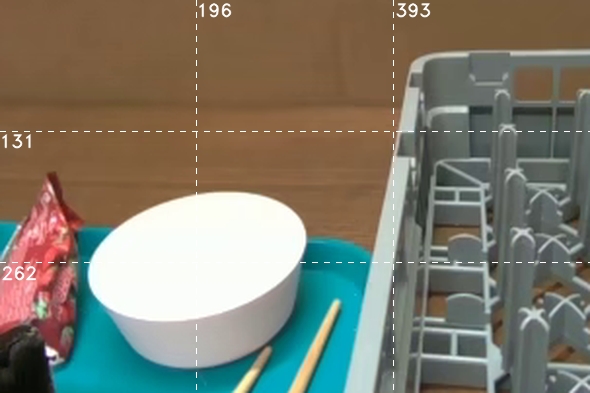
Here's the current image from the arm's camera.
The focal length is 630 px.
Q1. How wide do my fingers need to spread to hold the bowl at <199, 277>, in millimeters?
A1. 110

